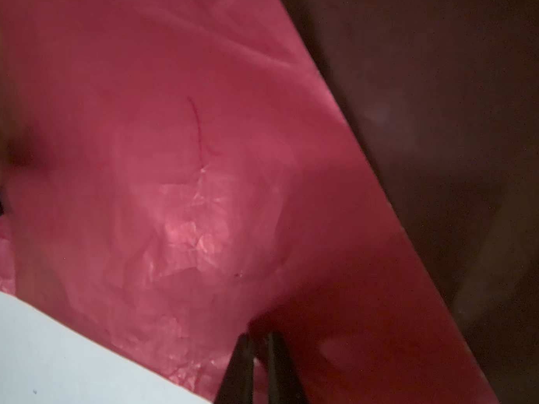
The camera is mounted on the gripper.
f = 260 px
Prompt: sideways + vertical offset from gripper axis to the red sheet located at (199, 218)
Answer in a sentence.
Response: It's 20 millimetres left and 40 millimetres up in the gripper's frame.

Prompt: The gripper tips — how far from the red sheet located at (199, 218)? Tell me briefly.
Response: approx 49 millimetres

